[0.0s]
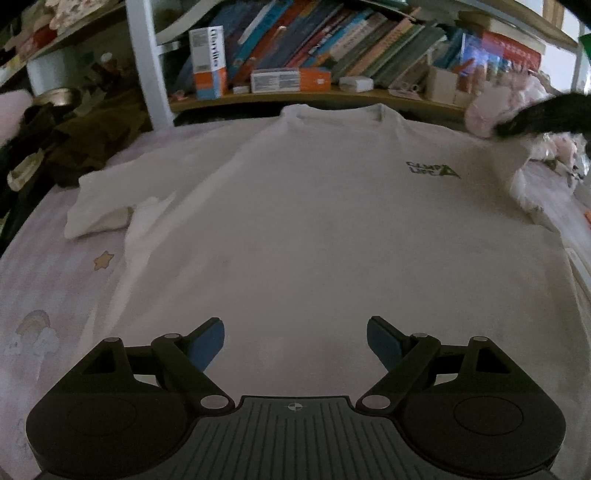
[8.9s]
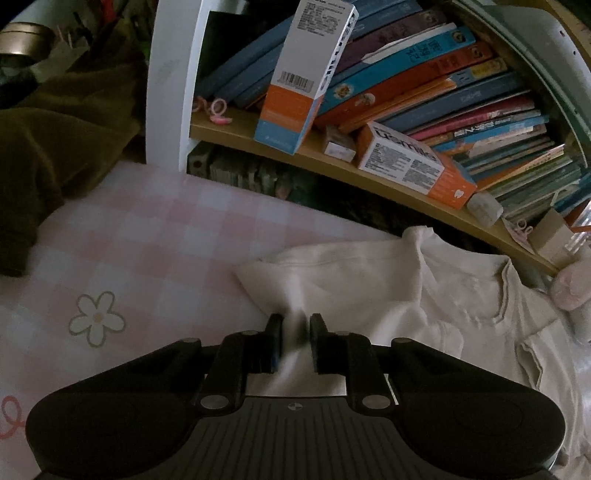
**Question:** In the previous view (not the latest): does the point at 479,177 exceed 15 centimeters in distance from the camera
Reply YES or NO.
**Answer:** YES.

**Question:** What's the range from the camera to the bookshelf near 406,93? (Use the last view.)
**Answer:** 24 centimeters from the camera.

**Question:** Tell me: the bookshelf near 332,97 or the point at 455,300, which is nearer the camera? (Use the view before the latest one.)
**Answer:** The point at 455,300.

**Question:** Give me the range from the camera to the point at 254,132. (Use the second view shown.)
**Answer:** It's 24 centimeters away.

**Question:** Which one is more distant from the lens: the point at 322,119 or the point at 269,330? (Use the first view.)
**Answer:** The point at 322,119 is the more distant one.

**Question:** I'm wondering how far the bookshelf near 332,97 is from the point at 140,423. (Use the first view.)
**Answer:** The distance is about 52 centimeters.

